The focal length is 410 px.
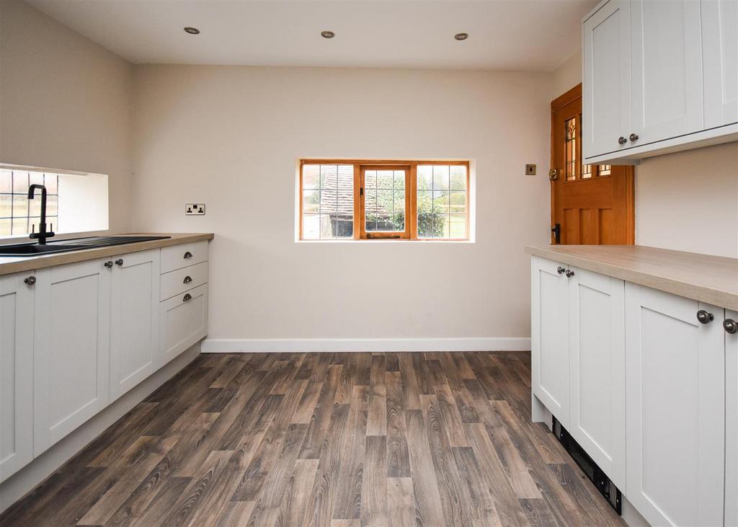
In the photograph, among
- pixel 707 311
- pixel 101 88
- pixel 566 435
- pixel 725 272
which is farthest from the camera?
pixel 101 88

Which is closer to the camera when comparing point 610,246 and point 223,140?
point 610,246

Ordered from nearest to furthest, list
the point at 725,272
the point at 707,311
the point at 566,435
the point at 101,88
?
the point at 707,311, the point at 725,272, the point at 566,435, the point at 101,88

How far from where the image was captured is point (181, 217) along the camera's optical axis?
3.45 metres

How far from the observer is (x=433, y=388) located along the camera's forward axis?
8.83 ft

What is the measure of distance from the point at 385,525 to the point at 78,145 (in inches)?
116

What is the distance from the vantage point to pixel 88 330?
1.96m

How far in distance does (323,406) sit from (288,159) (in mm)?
2014

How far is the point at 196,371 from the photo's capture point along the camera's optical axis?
3.05 meters

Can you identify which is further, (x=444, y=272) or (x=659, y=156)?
(x=444, y=272)

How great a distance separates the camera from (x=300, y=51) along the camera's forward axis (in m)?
3.07

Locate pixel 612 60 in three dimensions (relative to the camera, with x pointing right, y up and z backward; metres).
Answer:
(1.21, 1.01, -2.06)

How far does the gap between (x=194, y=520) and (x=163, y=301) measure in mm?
1569

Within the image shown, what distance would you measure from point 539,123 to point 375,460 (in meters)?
2.94

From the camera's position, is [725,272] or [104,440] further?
[104,440]

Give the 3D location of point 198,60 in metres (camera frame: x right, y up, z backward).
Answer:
(-1.34, 1.60, -3.27)

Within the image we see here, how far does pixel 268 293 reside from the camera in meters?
3.49

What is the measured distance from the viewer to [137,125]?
339cm

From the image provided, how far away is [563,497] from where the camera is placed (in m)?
1.61

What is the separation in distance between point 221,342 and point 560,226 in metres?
2.96

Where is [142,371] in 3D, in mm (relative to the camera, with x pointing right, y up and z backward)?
(-1333, -636, -2436)

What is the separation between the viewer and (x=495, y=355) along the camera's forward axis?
337 centimetres

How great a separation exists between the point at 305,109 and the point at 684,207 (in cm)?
269
